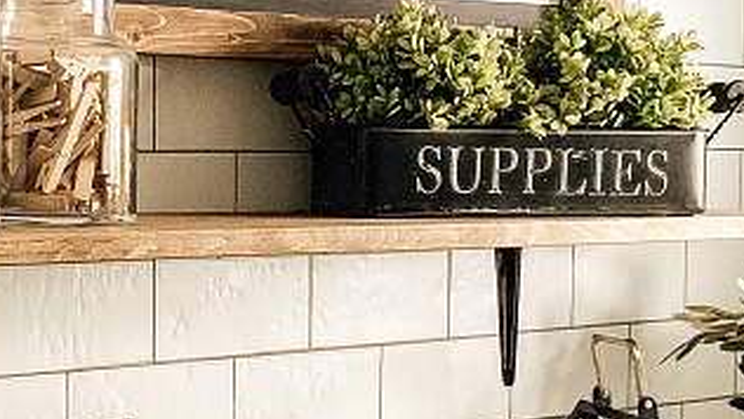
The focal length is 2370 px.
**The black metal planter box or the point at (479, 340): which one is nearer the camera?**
black metal planter box

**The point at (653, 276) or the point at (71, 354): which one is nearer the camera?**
point at (71, 354)

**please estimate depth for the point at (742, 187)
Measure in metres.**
2.07

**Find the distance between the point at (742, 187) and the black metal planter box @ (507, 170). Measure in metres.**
0.52

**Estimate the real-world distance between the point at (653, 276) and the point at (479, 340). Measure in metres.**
0.21

